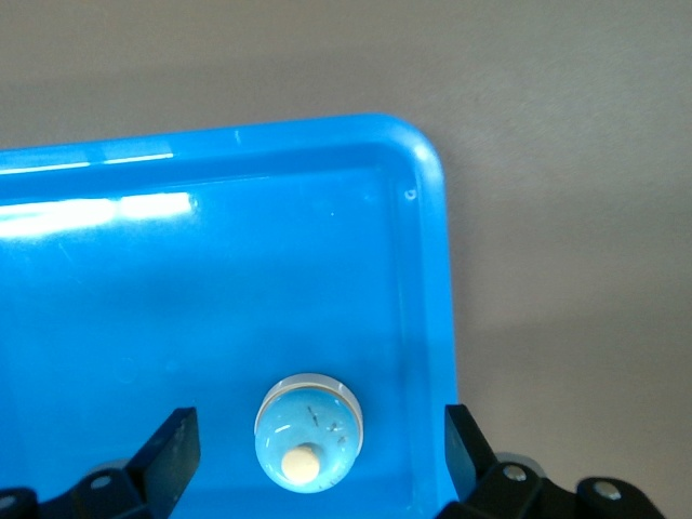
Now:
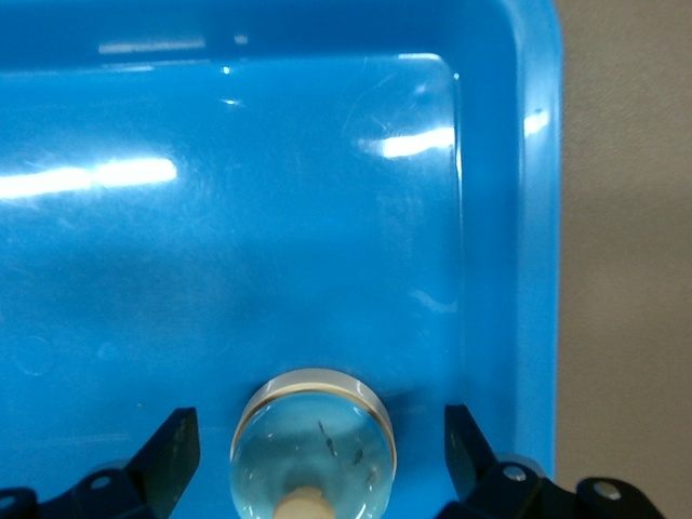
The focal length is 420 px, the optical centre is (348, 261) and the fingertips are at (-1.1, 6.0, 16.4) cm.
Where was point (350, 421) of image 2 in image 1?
[329, 405]
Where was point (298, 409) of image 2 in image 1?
[296, 399]
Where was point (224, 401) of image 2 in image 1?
[249, 397]
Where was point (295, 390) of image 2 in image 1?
[295, 387]
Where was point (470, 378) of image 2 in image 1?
[406, 365]
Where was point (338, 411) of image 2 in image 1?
[321, 399]
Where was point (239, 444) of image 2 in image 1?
[260, 424]
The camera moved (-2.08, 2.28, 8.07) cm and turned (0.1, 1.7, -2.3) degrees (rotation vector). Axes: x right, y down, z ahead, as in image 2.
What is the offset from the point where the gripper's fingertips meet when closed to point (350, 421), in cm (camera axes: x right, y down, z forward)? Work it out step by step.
Same point in image 1: (329, 405)
Lens distortion: small
Corrected for the turn = (329, 405) rotated by (-0.1, -1.7, 2.3) degrees = (311, 405)
Shift in x = 311 − 350 = -39 px
Pixels from centre = 311 − 348 = -37 px
Depth = (focal length × move right − pixels from centre × move ahead) / shift = (420 × (-2.08) − (-37) × 8.07) / (-39) = (-873.6 − (-298.59)) / (-39) = -575.01 / (-39) = 14.7 cm
Right of the camera = (x − centre x) × depth / focal length = (350 − 348) × 14.7 / 420 = 0.1 cm
Down from the camera = (y − centre y) × depth / focal length = (421 − 261) × 14.7 / 420 = 5.6 cm
Offset = (right, down, depth) − fingertips = (0.1, 5.6, 14.7) − (-1.1, 6.0, 16.4) = (1.2, -0.4, -1.7) cm
Between the fingers? yes
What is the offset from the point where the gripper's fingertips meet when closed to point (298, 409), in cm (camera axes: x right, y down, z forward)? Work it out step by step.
Same point in image 1: (296, 399)
Lens distortion: small
Corrected for the turn = (296, 399) rotated by (-0.1, -1.7, 2.3) degrees = (278, 398)
Shift in x = 278 − 298 = -20 px
Pixels from centre = 278 − 348 = -70 px
Depth = (focal length × move right − pixels from centre × move ahead) / shift = (420 × (-2.08) − (-70) × 8.07) / (-20) = (-873.6 − (-564.9)) / (-20) = -308.7 / (-20) = 15.4 cm
Right of the camera = (x − centre x) × depth / focal length = (298 − 348) × 15.4 / 420 = -1.8 cm
Down from the camera = (y − centre y) × depth / focal length = (409 − 261) × 15.4 / 420 = 5.4 cm
Offset = (right, down, depth) − fingertips = (-1.8, 5.4, 15.4) − (-1.1, 6.0, 16.4) = (-0.7, -0.6, -1.0) cm
Between the fingers? yes
